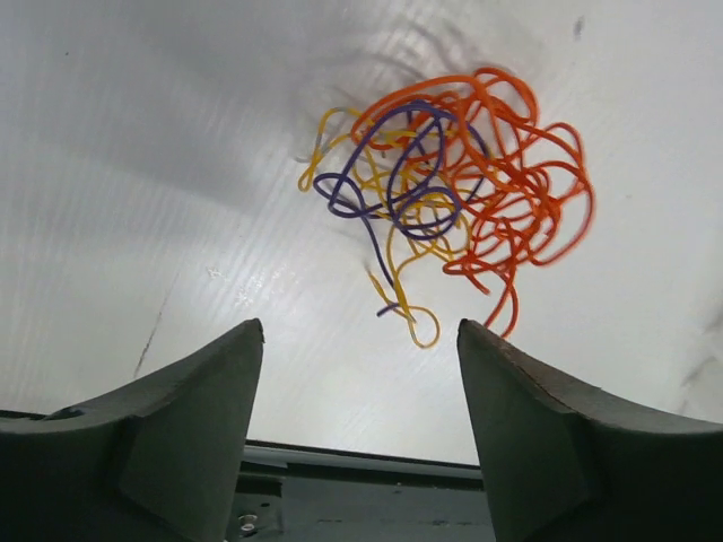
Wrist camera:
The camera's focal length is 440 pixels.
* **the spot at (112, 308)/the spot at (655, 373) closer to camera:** spot at (112, 308)
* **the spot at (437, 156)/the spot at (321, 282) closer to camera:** spot at (437, 156)
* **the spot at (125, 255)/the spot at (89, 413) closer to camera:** spot at (89, 413)
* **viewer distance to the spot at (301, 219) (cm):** 17.5
